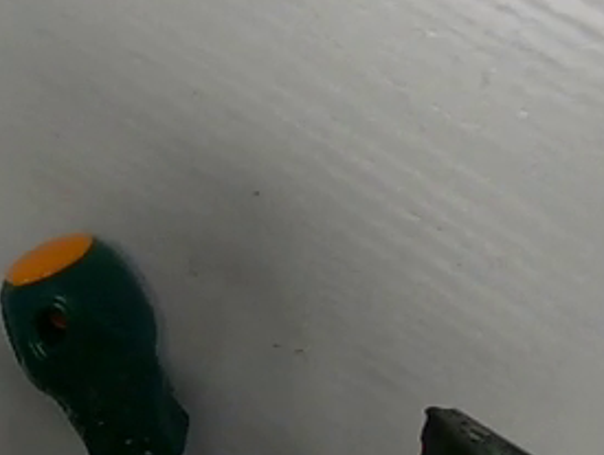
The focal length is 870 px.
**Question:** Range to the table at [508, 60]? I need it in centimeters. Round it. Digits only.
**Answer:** 20

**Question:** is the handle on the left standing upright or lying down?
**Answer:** Lying down

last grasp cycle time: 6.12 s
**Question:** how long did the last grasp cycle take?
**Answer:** The last grasp cycle took 6.12 s.

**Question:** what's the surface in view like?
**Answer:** Pale grey, faintly grained, with small specks

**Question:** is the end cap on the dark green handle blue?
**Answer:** No, the end cap is orange.

